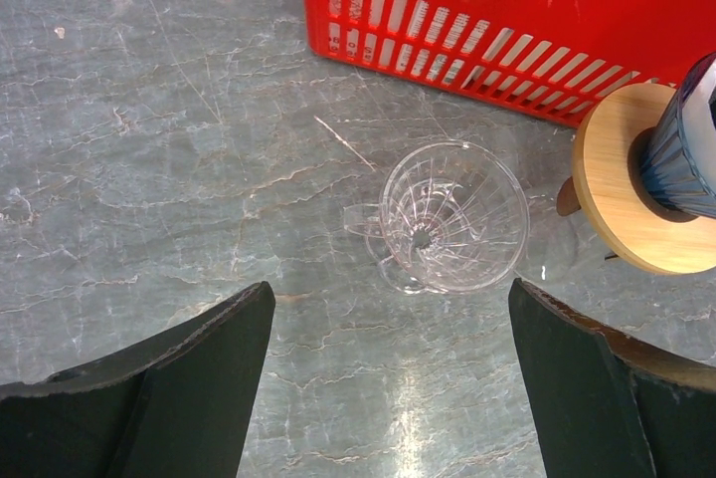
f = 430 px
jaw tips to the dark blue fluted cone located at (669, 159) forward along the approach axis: 0.085 m.
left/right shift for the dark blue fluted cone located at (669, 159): 0.138 m right.
